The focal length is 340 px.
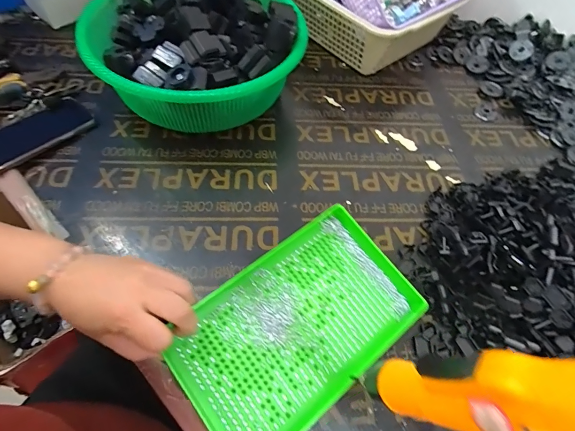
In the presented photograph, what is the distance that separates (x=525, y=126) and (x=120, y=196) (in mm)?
693

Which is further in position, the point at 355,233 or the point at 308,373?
the point at 355,233

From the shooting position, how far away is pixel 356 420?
366mm

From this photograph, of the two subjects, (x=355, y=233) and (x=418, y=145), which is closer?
(x=355, y=233)

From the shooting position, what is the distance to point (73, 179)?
48.3 centimetres

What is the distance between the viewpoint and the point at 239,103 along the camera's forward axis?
47.2 cm

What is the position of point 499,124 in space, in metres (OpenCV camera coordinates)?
(0.381, -0.166, 0.624)

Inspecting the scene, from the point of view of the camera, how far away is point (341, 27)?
621 mm

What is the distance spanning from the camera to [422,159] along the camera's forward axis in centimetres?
56.4

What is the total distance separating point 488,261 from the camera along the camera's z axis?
0.43m

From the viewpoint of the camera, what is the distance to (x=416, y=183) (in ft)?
1.77

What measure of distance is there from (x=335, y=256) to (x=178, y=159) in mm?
282

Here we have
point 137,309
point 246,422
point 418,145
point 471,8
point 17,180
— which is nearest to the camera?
point 137,309

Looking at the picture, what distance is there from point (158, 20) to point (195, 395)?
48.4 centimetres

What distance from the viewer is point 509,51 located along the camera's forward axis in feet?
2.29

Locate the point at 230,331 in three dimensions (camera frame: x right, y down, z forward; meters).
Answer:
(-0.059, 0.118, 0.354)

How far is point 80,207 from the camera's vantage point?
46.0 centimetres

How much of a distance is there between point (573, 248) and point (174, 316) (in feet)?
1.47

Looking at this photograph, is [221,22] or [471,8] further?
[471,8]

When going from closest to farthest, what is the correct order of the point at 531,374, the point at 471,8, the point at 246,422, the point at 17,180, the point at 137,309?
the point at 531,374
the point at 137,309
the point at 246,422
the point at 17,180
the point at 471,8

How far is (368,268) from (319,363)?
0.12 metres

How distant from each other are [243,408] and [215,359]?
2.01 inches

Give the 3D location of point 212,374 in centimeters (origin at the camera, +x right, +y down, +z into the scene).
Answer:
(-7.3, 15.4, 33.6)
